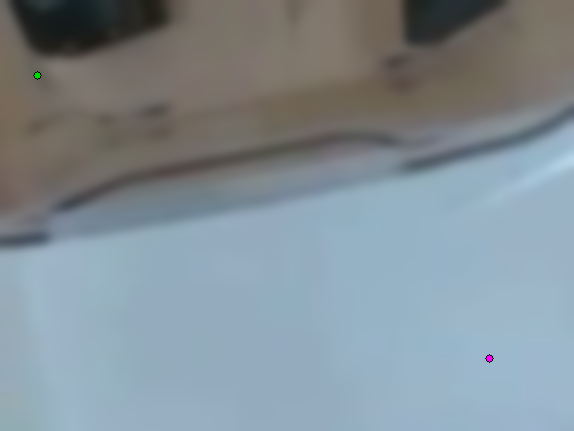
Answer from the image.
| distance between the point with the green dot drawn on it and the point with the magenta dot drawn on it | 157 mm |
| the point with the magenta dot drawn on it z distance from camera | 281 mm |
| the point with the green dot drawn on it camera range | 286 mm |
